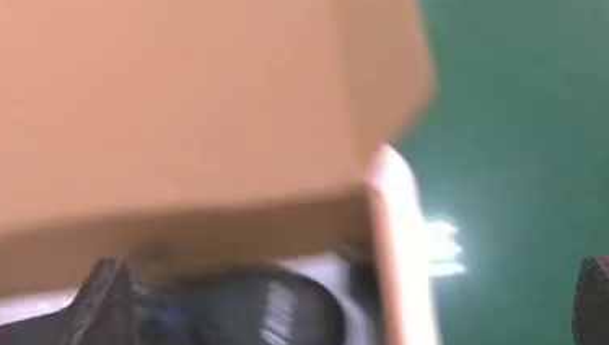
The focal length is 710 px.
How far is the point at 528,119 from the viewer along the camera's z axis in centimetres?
126.4

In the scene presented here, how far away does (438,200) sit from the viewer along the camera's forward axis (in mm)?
1201

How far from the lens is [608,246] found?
3.685 feet

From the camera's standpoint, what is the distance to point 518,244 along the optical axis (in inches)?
45.03

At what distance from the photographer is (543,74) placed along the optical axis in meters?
1.31
